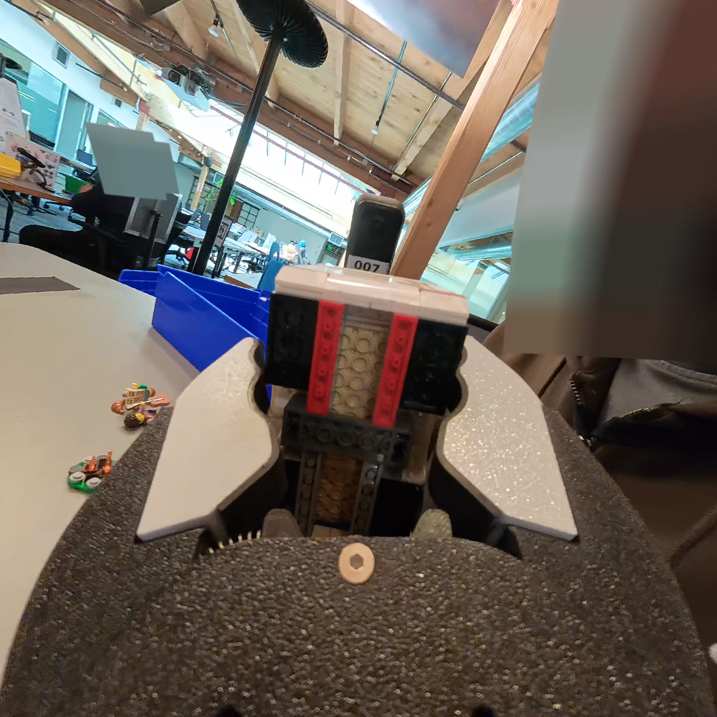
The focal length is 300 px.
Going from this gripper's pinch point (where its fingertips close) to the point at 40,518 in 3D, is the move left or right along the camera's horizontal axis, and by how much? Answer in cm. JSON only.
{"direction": "left", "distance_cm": 19.7}

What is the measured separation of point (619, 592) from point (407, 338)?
0.238 ft

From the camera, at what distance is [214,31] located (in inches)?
160.55

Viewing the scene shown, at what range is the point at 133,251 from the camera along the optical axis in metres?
1.70

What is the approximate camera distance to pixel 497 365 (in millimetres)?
104

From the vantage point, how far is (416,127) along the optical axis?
4316 mm

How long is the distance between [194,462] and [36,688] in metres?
0.04

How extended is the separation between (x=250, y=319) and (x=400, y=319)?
627 mm

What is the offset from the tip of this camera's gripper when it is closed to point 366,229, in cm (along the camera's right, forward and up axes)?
(0.8, 11.9, 10.2)

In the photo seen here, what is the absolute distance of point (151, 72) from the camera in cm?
493.1

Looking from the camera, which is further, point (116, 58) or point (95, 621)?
point (116, 58)

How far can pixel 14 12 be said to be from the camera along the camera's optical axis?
4.44 metres

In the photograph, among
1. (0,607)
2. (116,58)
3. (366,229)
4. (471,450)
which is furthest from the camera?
(116,58)

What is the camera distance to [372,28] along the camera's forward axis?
3023 millimetres

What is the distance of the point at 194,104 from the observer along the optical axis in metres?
4.83

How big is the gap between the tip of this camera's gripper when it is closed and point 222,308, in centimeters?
53.4

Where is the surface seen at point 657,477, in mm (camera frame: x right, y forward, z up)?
(170, 171, -68)

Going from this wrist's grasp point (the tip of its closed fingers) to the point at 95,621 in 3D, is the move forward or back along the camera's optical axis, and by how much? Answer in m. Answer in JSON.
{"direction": "back", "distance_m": 0.098}

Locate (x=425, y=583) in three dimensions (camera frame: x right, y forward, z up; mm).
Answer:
(10, 47, -35)

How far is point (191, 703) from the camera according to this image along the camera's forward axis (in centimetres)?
3.7

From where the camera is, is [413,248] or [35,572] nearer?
[35,572]

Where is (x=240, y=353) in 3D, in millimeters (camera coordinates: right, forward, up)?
(-43, 109, 2)

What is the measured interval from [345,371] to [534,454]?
6.2cm

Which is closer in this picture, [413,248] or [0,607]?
[0,607]

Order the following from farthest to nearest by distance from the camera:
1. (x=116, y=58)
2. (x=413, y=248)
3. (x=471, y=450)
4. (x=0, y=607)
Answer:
(x=116, y=58) → (x=413, y=248) → (x=0, y=607) → (x=471, y=450)

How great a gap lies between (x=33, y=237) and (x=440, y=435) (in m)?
2.61

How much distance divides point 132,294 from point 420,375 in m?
0.71
